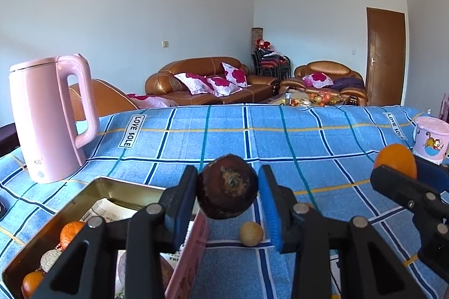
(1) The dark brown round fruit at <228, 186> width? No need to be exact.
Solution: 4 cm
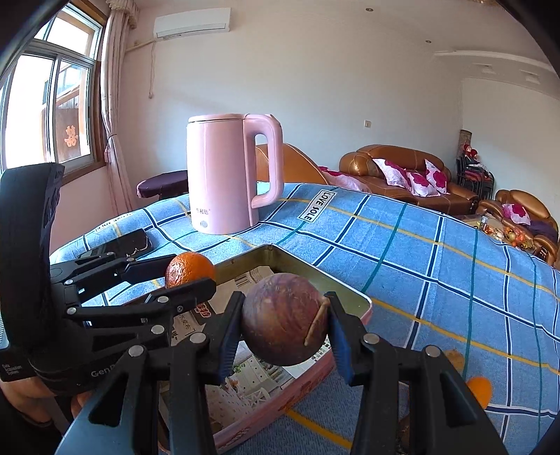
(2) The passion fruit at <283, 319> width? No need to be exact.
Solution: 4 cm
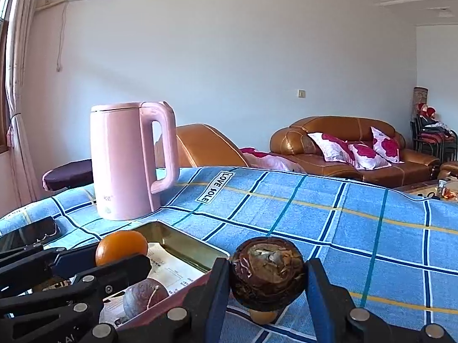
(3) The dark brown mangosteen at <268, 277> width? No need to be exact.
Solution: 4 cm
